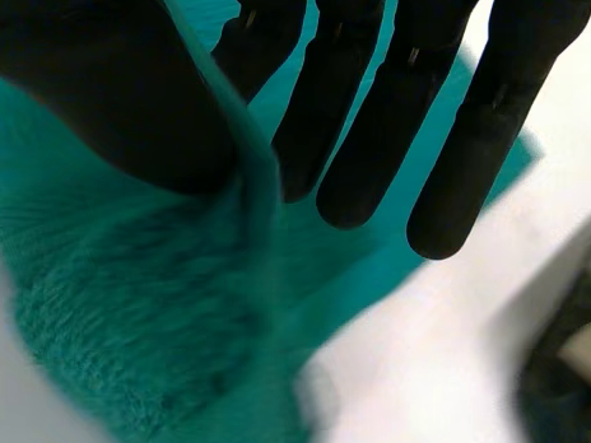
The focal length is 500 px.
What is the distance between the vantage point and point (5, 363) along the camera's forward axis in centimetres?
13.4

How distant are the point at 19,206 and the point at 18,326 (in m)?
0.036

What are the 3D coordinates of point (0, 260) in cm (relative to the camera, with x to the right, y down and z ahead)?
(-8.6, 1.1, 14.4)

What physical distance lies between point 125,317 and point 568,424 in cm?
18.7

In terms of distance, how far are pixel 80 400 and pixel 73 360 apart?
0.011 m

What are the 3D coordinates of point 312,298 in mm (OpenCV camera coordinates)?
(7, 31, 199)

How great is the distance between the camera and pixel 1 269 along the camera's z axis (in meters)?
0.143

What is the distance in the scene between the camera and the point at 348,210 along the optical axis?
132 millimetres

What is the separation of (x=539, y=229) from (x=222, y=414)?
9.45 inches

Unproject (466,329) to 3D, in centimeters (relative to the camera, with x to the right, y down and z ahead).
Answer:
(8.2, 5.2, 24.0)

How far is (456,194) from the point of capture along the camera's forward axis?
124 mm

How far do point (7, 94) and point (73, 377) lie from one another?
0.091m

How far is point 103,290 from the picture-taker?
0.148 m

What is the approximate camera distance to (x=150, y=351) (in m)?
0.149

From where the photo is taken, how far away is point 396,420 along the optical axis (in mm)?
197

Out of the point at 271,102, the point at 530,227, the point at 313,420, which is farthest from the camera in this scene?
the point at 530,227

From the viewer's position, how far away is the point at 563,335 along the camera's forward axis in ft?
0.856

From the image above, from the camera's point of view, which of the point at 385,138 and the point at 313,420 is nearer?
the point at 385,138

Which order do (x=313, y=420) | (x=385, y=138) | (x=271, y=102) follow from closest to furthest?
(x=385, y=138) → (x=313, y=420) → (x=271, y=102)

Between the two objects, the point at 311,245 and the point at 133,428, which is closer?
the point at 133,428

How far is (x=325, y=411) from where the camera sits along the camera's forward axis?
7.14 inches

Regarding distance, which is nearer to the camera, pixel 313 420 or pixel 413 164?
pixel 313 420
